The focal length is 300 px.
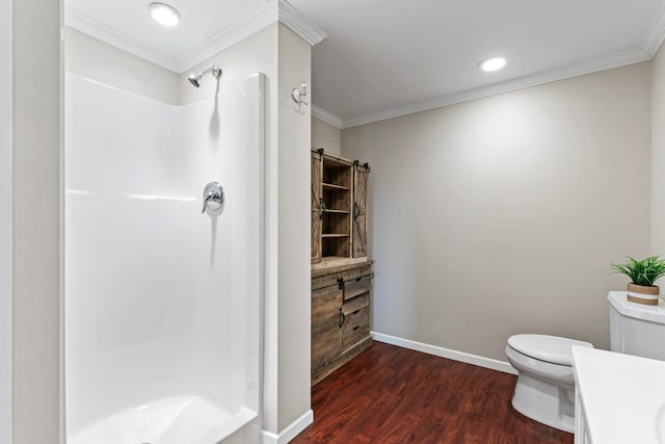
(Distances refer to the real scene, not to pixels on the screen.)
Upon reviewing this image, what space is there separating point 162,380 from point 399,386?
157 cm

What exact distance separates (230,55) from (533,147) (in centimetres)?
221

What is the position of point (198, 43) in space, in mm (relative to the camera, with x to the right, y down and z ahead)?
(-829, -1110, 1854)

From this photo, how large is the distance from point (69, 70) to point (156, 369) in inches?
69.6

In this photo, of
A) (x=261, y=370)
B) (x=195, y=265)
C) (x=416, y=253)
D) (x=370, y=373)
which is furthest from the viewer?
(x=416, y=253)

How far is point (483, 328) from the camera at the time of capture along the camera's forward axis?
244cm

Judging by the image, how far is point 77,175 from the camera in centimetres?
158

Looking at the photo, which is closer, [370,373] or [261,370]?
[261,370]

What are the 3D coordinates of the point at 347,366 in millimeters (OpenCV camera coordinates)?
(125, 1199, 2479)

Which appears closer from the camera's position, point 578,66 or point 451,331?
point 578,66

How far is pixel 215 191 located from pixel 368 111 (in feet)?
6.12

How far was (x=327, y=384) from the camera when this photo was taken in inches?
86.4

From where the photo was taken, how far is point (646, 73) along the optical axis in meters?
1.90

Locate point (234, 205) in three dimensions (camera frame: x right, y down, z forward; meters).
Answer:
(-0.55, -0.09, 1.67)

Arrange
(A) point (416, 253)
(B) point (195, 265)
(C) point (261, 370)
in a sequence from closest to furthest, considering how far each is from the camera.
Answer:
(C) point (261, 370)
(B) point (195, 265)
(A) point (416, 253)

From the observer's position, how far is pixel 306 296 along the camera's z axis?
1753 mm

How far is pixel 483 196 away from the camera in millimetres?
2447

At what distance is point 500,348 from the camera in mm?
2369

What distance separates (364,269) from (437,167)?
1135 millimetres

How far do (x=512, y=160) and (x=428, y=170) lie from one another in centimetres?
66

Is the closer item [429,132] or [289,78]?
[289,78]

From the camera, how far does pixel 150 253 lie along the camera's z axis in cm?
184

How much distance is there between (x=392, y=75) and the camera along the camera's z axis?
2256mm
